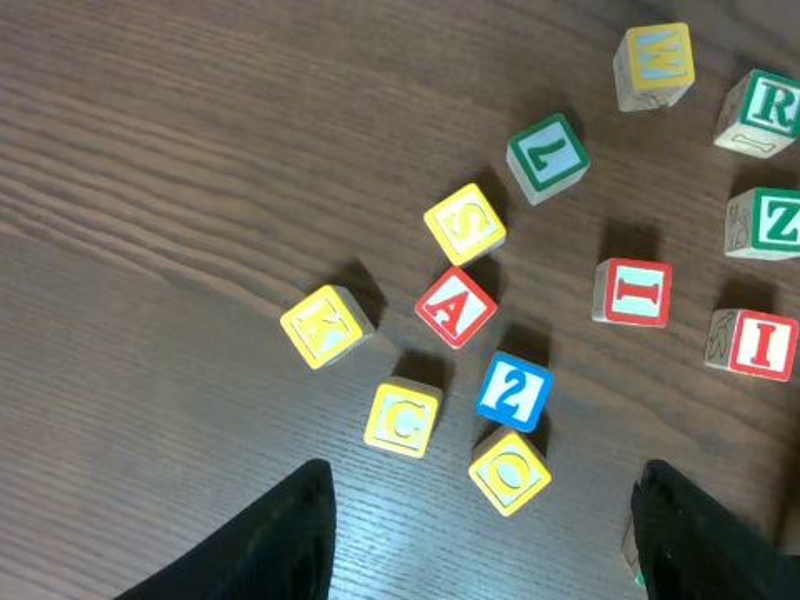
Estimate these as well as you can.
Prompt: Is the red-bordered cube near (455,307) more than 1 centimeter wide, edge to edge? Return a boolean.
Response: true

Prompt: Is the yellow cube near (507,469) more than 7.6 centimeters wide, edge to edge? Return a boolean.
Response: false

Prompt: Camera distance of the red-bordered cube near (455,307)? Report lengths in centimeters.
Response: approximately 25.6 centimeters

